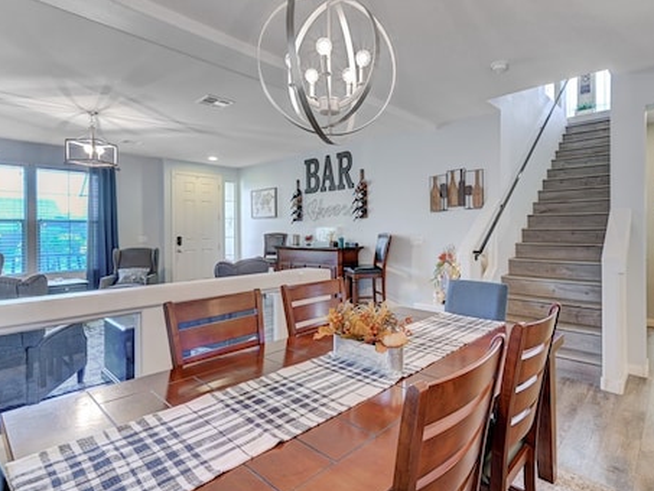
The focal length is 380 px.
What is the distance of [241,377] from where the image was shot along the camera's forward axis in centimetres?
140

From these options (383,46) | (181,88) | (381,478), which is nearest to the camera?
(381,478)

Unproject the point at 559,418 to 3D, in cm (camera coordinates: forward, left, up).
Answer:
(252, -157, -115)

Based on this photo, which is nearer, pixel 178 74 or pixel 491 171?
pixel 178 74

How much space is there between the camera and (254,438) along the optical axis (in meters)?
1.01

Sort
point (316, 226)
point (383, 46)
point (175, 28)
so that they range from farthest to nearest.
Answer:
point (316, 226) > point (383, 46) > point (175, 28)

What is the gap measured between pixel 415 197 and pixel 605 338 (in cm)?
272

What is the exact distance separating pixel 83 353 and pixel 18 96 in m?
2.77

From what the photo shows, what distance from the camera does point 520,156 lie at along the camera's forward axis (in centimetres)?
443

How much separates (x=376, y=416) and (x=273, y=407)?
303 millimetres

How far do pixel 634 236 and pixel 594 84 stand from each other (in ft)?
14.4

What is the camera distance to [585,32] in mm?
2382

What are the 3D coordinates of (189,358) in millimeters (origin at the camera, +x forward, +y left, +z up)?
(1620, 550, -456)

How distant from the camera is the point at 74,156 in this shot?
4.26 meters

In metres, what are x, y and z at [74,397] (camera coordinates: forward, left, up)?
(1.26, 0.77, -0.46)

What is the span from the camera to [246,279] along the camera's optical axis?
2.43 meters

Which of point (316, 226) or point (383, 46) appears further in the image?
point (316, 226)

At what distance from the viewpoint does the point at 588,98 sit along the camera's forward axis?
5974mm

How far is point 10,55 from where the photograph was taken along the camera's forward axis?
2.87m

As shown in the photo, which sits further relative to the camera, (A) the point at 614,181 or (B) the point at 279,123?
(B) the point at 279,123

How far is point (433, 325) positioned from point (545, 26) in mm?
2051

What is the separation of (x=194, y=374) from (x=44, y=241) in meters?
5.87

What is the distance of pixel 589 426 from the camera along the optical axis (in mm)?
2379
